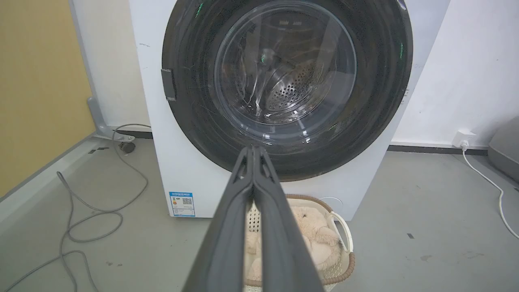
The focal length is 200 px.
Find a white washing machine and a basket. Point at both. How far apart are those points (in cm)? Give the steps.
White washing machine: at (285, 75), depth ≈ 47.3 cm
Basket: at (339, 272), depth ≈ 43.9 cm
Gap in the image plane ≈ 46.8 cm
Depth gap = 47.3 − 43.9 = 3.4 cm
Distance = √(gap in the image plane² + depth gap²) = √(46.8² + 3.4²) = 46.9 cm
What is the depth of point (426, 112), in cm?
103.5
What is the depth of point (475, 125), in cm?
108.4
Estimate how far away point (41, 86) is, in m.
0.689
